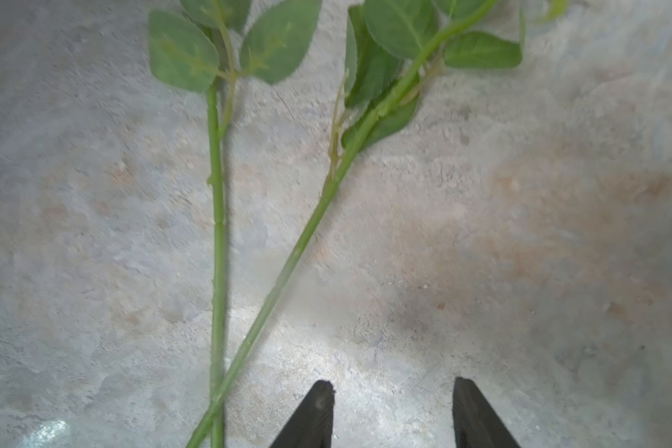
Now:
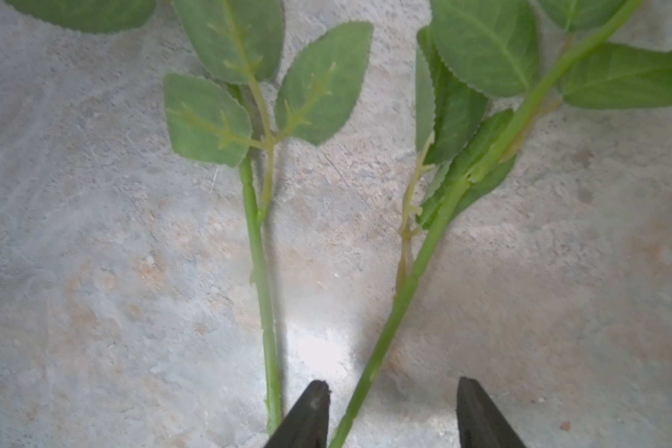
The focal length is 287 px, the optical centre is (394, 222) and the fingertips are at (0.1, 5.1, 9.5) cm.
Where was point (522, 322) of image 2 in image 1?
[415, 228]
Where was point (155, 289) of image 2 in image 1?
[123, 189]
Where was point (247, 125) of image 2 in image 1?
[215, 59]
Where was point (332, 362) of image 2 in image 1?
[271, 253]
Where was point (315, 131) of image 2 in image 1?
[271, 74]
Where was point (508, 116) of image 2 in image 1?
[408, 71]
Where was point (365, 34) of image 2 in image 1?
[315, 5]
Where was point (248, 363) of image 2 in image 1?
[201, 254]
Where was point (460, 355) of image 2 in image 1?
[369, 251]
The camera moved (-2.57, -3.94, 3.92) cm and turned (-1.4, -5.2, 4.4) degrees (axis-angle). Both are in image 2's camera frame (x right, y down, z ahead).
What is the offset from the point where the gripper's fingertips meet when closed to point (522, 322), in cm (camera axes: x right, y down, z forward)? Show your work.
Match in image 1: (415, 228)
Lens distortion: small
With the camera's turn undone = (415, 228) rotated by (1.4, 5.2, -4.4) degrees = (442, 218)
Disparity in y = 218 - 322 = -104 px
Pixels from centre = 218 - 222 = -4 px
Depth = (focal length * move down - pixels from centre * move ahead) / disparity = (287 * (-3.94) - (-4) * 3.92) / (-104) = (-1130.78 - (-15.68)) / (-104) = -1115.1 / (-104) = 10.7 cm
Right of the camera ≈ 4.8 cm
Down from the camera ≈ 3.5 cm
Offset = (right, down, depth) - fingertips = (4.8, 3.5, 10.7) - (0.1, 5.1, 9.5) = (4.7, -1.6, 1.2) cm
Between the fingers? no
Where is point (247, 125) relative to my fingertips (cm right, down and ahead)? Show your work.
Match in image 1: (215, 59)
Lens distortion: small, but non-square pixels can throw off triangulation
Estimated depth ≈ 11.8 cm
Right of the camera ≈ -6.1 cm
Down from the camera ≈ -3.8 cm
Offset = (right, down, depth) - fingertips = (-6.1, -3.8, 11.8) - (0.1, 5.1, 9.5) = (-6.2, -8.9, 2.3) cm
Between the fingers? no
